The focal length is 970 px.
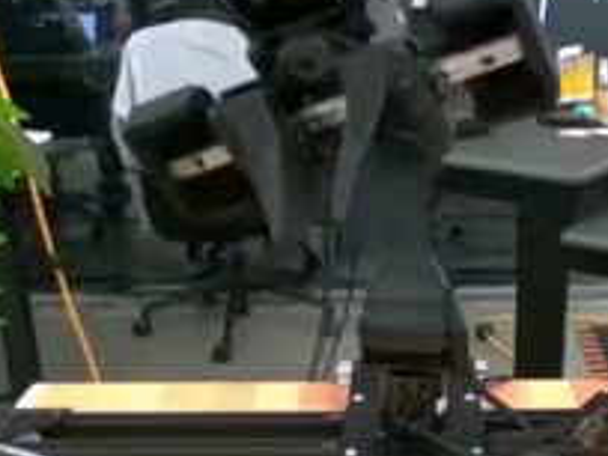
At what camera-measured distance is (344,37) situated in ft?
1.37

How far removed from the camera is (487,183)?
130.0 cm

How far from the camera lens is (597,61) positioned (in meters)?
1.44

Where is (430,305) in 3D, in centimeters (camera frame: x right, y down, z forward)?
(10.1, 6.1, 75.2)

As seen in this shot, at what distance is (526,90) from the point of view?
40.8cm

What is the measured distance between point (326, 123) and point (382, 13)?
5.2 cm

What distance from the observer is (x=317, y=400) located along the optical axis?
37.41 inches

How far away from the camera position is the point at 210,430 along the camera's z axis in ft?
2.94

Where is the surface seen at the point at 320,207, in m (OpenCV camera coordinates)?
(0.008, -0.008, 0.416)

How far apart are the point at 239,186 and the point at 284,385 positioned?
551 mm

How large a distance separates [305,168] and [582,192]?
91.1cm

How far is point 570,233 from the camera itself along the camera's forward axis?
1.27 m

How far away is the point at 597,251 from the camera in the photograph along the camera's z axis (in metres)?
1.24

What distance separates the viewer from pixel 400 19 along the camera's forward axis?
41.9 cm

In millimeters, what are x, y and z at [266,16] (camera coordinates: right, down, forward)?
(-14, -87, 419)
